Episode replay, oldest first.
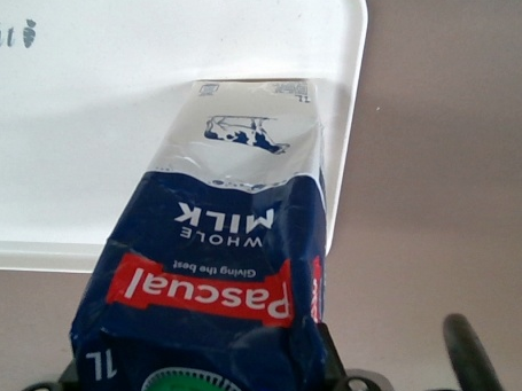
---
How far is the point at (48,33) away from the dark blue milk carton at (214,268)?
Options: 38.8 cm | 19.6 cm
19.6 cm

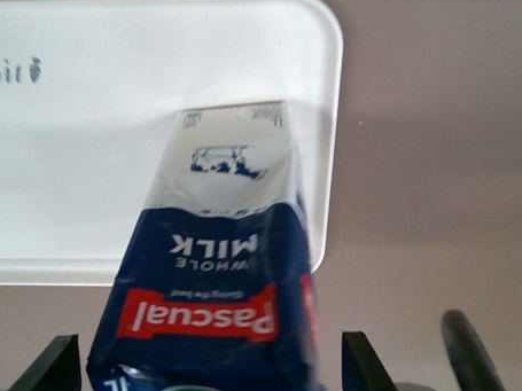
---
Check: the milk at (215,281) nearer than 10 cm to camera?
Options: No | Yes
No

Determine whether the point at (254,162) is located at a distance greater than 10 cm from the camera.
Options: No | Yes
Yes

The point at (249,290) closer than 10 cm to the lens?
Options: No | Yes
No

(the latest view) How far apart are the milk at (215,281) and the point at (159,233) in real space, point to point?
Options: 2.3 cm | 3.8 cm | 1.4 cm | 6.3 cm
3.8 cm

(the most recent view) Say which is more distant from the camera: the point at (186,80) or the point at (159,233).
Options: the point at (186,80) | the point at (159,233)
the point at (186,80)

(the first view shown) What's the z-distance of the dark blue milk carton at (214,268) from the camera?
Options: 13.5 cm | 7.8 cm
13.5 cm

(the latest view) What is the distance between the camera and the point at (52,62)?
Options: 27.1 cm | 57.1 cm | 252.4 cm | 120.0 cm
27.1 cm

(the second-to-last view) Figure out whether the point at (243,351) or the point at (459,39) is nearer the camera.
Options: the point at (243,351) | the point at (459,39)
the point at (243,351)

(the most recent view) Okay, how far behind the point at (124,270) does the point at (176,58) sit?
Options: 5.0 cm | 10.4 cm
10.4 cm

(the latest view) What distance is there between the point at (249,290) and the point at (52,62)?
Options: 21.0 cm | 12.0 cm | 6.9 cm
21.0 cm

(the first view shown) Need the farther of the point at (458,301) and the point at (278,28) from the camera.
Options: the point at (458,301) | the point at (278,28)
the point at (458,301)

